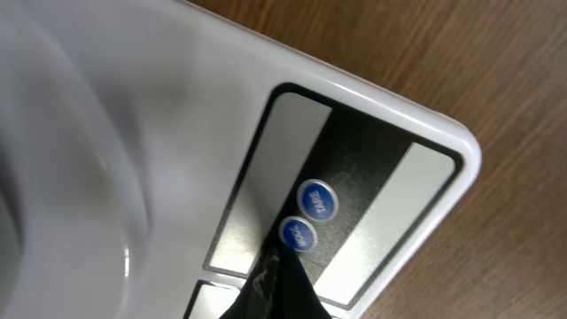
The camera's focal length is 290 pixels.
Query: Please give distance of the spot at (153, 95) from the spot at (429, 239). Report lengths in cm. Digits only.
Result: 10.3
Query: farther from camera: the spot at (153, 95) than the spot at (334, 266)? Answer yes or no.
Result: no
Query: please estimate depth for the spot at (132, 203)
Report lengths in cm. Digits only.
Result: 8.3
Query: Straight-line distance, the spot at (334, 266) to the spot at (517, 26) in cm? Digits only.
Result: 8.6
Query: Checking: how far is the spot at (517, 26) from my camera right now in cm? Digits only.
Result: 7.6
